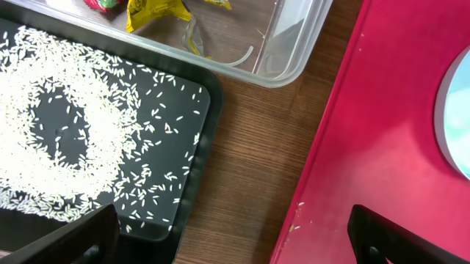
Lateral offset, tool tip to the red tray at (382, 132)? Tell me briefly.
Roughly 159 mm right for the red tray at (382, 132).
Lateral offset, tool tip to the yellow wrapper at (153, 11)? Tell me briefly.
Roughly 63 mm left for the yellow wrapper at (153, 11).
Lateral offset, tool tip to the black bin at (209, 125)? Tell me briefly.
Roughly 24 mm left for the black bin at (209, 125).
Suppose you drive the end effector forward by 70 mm. Would you still come up short of the black bin at (209, 125)?
yes
How far must the jaws travel forward to reach the level of the yellow wrapper at (153, 11)? Tell me briefly.
The yellow wrapper at (153, 11): 137 mm.
